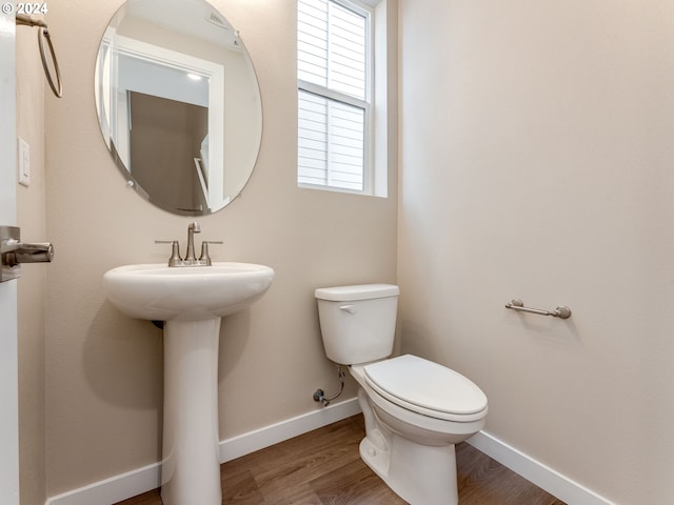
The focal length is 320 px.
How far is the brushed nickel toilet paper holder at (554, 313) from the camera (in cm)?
119.7
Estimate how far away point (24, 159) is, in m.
0.83
